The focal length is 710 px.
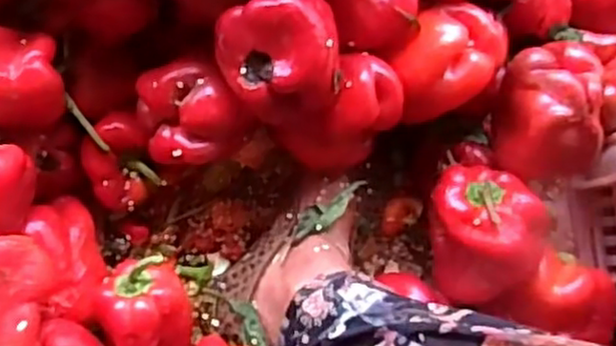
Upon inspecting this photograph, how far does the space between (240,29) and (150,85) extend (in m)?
0.097

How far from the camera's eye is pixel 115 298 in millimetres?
536

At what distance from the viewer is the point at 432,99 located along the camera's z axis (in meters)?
0.567

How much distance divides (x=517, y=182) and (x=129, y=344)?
323 mm

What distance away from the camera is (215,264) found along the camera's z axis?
2.072ft

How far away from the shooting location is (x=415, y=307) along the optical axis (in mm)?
490

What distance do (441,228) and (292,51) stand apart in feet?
0.664

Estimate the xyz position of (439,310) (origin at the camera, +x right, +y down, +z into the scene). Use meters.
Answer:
(0.078, 0.084, 0.483)

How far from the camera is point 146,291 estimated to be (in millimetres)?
532

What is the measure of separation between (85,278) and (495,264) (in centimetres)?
31.9

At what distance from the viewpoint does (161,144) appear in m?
0.553

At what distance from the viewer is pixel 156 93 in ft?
1.777

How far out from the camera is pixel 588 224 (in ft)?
2.236

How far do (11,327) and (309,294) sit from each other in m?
0.211

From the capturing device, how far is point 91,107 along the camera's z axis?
581mm

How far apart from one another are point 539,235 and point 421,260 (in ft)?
0.412

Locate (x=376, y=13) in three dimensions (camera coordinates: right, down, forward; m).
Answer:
(0.049, -0.121, 0.547)

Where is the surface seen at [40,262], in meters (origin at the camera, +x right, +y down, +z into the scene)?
(-0.194, 0.065, 0.500)
